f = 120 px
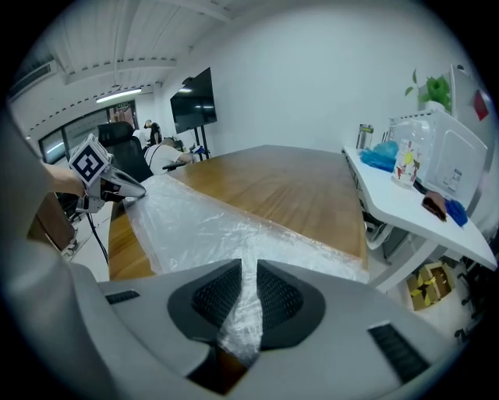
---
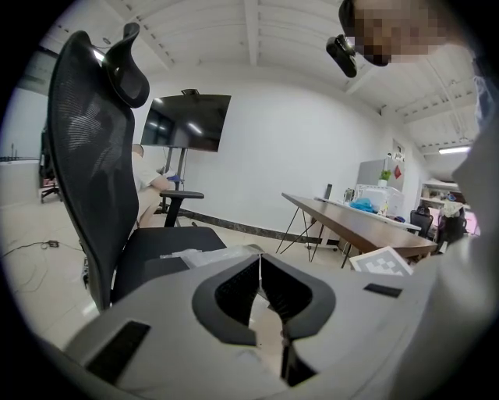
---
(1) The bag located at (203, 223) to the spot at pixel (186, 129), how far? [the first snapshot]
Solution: 207.1 cm.
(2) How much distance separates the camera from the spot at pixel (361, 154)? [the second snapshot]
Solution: 145.1 cm.
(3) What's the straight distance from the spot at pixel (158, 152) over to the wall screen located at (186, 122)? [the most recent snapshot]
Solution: 88.0 cm.
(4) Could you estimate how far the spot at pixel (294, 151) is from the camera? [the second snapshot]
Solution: 148.5 cm.
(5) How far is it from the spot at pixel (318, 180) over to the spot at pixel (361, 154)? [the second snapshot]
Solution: 93.5 cm.
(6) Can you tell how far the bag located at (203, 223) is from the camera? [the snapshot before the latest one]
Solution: 16.5 cm.
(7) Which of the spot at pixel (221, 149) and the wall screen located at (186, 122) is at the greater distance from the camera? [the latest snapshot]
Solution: The spot at pixel (221, 149).
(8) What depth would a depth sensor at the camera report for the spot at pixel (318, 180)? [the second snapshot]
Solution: 153.0 cm.
